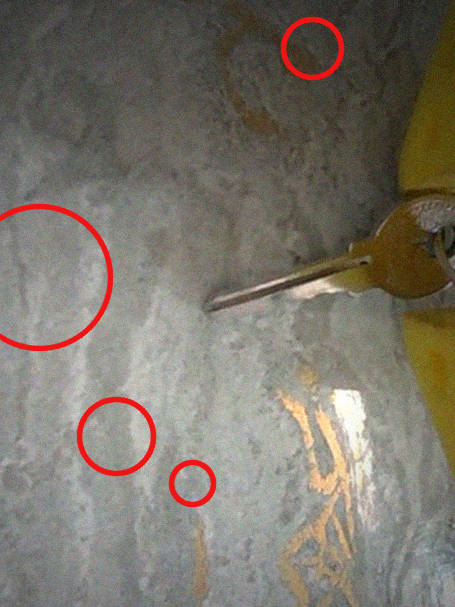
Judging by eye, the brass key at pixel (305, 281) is 9 cm from the camera.
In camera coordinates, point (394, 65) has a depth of 9 cm.
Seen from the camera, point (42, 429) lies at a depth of 9 cm.
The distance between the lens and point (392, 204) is 9 cm.
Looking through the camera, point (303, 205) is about 9 cm away.
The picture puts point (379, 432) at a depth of 10 cm.
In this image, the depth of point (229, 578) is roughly 10 cm.
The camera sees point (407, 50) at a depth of 9 cm.
